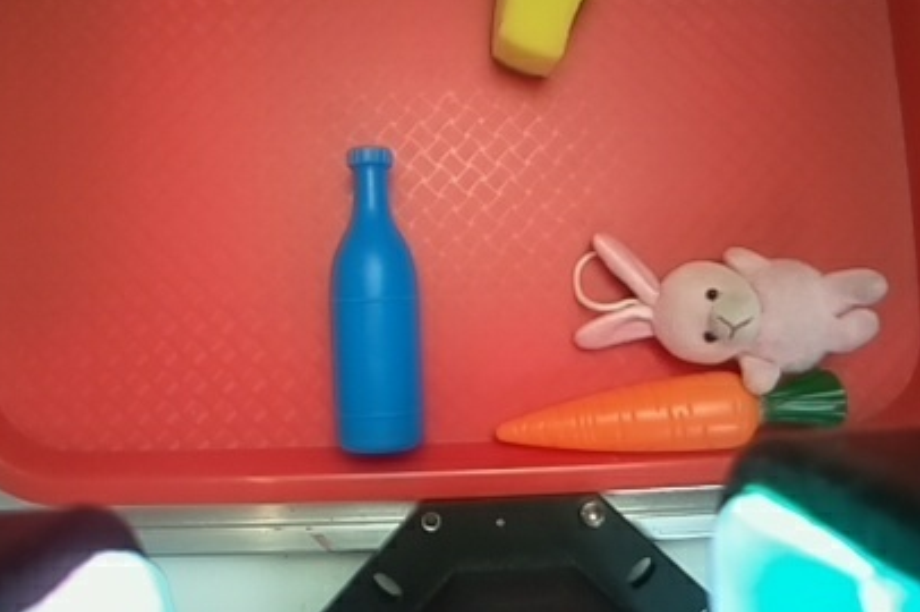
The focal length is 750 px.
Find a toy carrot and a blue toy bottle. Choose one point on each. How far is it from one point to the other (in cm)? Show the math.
Toy carrot: pixel (656, 406), depth ≈ 28.1 cm
Blue toy bottle: pixel (375, 311), depth ≈ 27.7 cm
Offset across the image ≈ 11.1 cm
Depth offset = 28.1 - 27.7 = 0.4 cm
Total distance = √(offset across the image² + depth offset²) = √(11.1² + 0.4²) = 11.1 cm
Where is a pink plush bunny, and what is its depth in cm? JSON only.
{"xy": [737, 302], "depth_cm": 28.1}
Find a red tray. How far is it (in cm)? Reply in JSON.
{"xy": [103, 189], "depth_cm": 29.6}
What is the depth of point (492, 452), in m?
0.288
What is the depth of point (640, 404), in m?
0.283
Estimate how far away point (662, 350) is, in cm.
29.9
